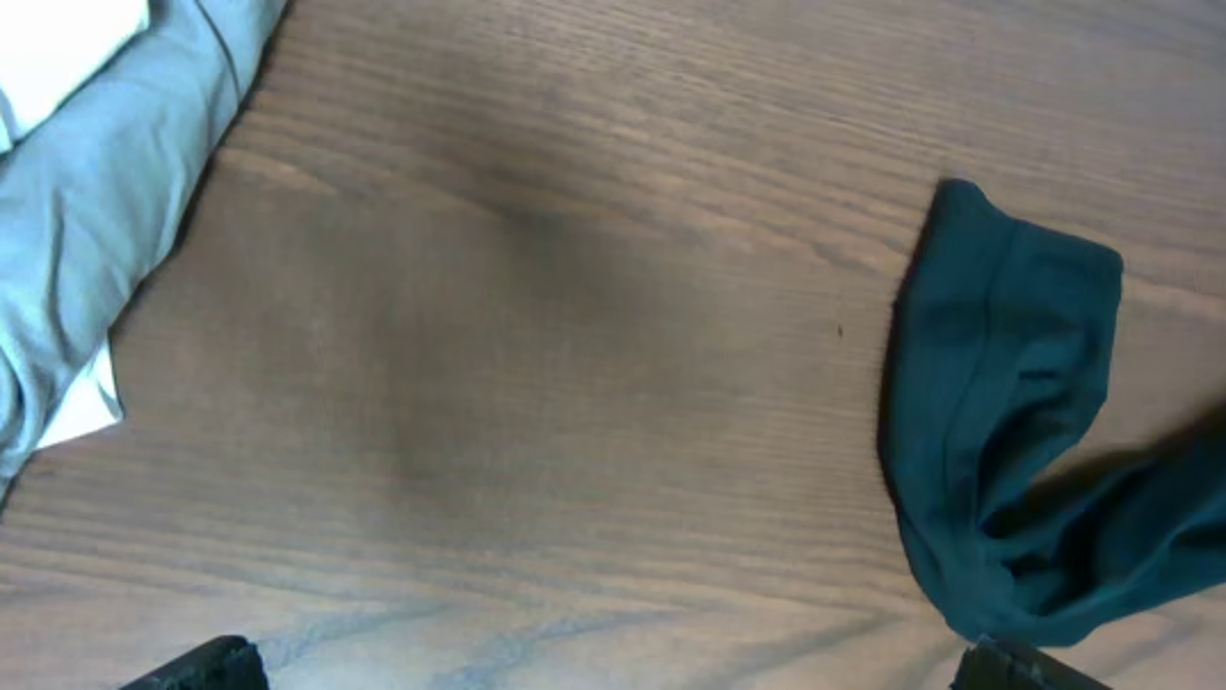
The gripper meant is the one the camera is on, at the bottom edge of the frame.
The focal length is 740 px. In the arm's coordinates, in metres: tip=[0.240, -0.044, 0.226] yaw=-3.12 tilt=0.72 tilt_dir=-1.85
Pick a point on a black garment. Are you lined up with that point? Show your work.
Black garment: pixel (1037, 560)
Where the gripper would land if lowered vertically: (470, 608)
Error right in the image ≈ 0.290 m
Error up in the image ≈ 0.025 m
Image right, in the arm's axes = (cos(yaw), sin(yaw)) = (cos(-3.12), sin(-3.12)) = (-1.000, -0.022)
Image up, in the arm's axes = (-sin(yaw), cos(yaw)) = (0.022, -1.000)
Move = error right · image right + error up · image up = 0.290 · (-1.000, -0.022) + 0.025 · (0.022, -1.000) = (-0.289, -0.031) m
New position = tip + move = (0.240, -0.044) + (-0.289, -0.031) = (-0.049, -0.075) m
Length of the move = √((-0.289)² + (-0.031)²) = 0.291 m
Lined up (within 0.02 m)? 0.291 ≥ 0.02, so no
